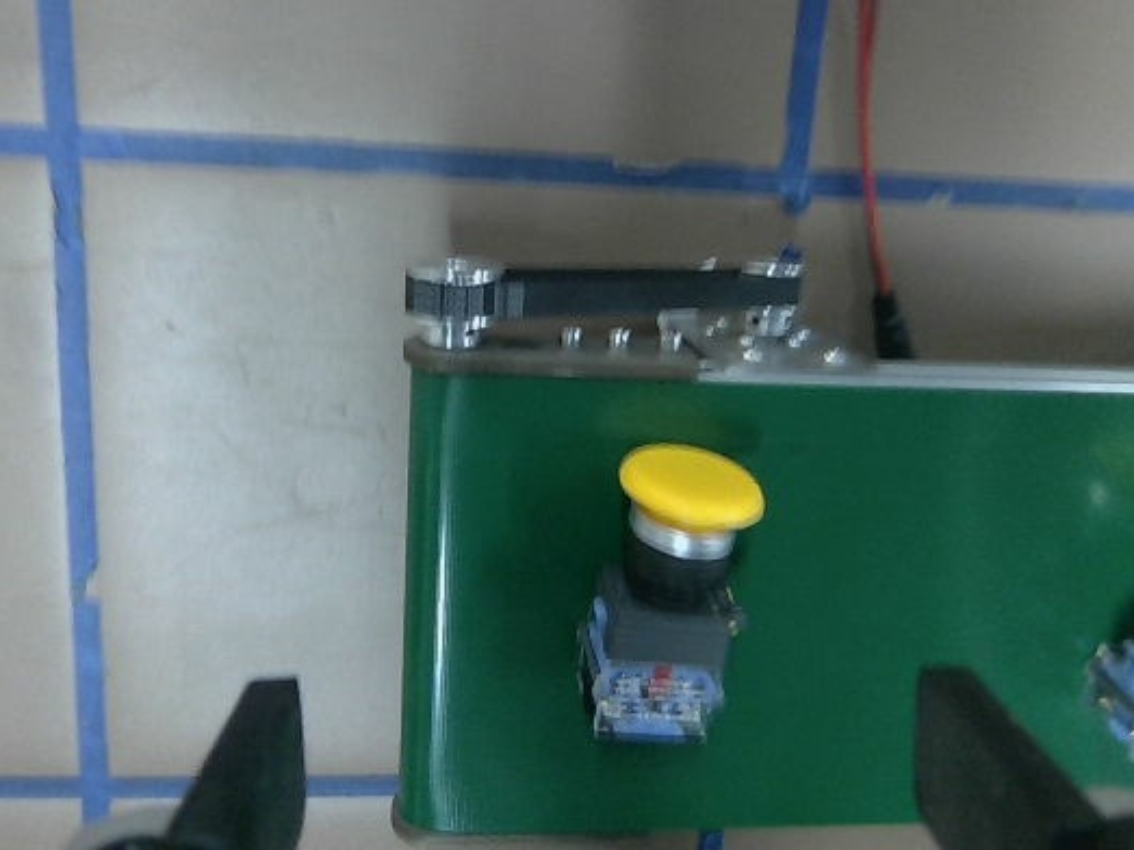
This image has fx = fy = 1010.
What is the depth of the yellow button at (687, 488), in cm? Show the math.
Actual span: about 3.7 cm
Edge pixels: (623, 488), (759, 488)
Span in pixels = 759 - 623 = 136 px
Distance from the camera = focal length * actual span / span in pixels = 1010 * 3.7 / 136 = 27.5 cm
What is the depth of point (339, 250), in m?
0.333
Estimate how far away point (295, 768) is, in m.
0.142
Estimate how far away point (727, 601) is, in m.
0.276
